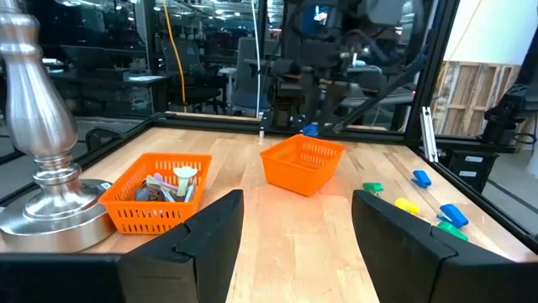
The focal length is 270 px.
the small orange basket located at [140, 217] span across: 0.119 m.
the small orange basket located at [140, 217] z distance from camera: 0.332 m.
